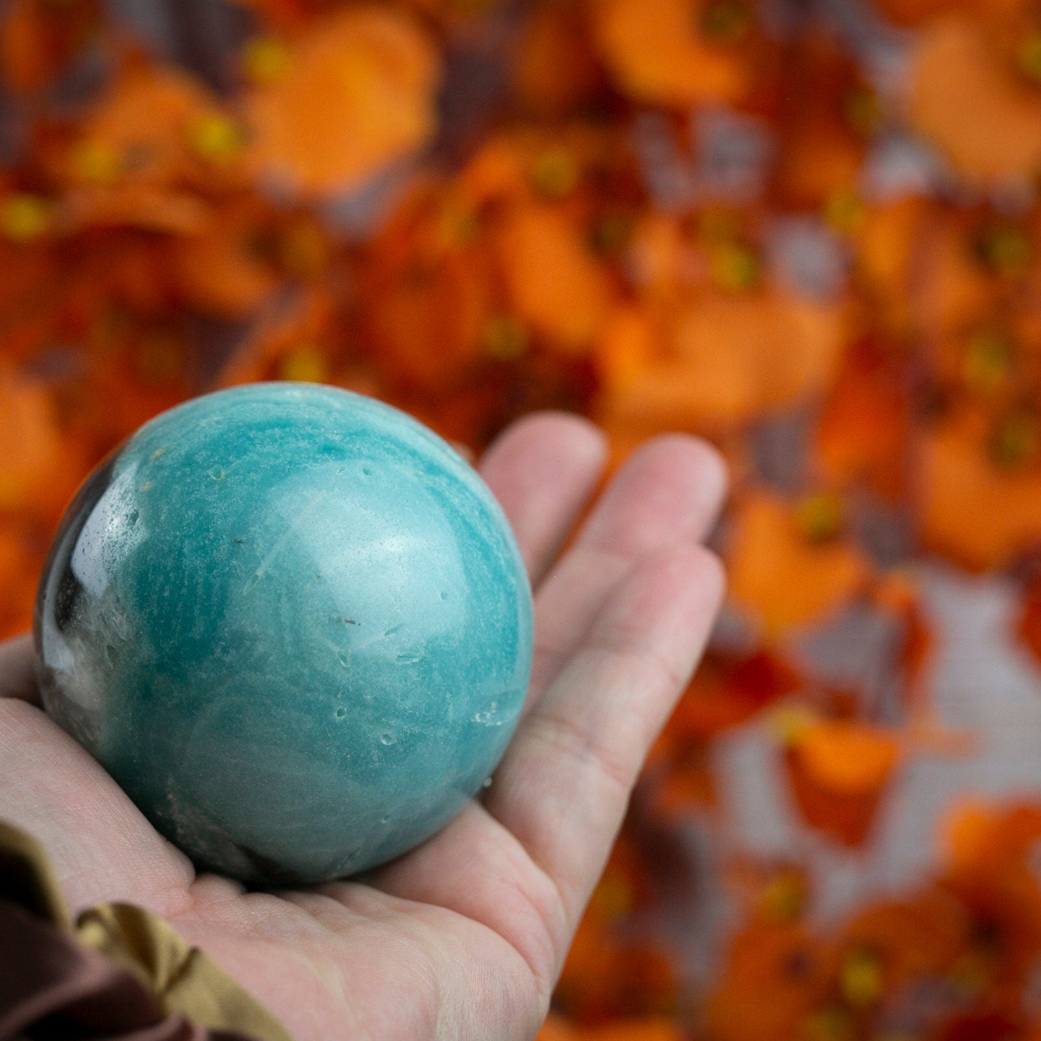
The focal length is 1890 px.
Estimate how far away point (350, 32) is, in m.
0.38
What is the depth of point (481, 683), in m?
0.28
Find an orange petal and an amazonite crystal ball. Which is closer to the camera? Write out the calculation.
Orange petal: pixel (346, 102), depth ≈ 37.2 cm
Amazonite crystal ball: pixel (288, 628), depth ≈ 26.7 cm
Comparison: 26.7 < 37.2
Answer: amazonite crystal ball
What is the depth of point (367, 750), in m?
0.27
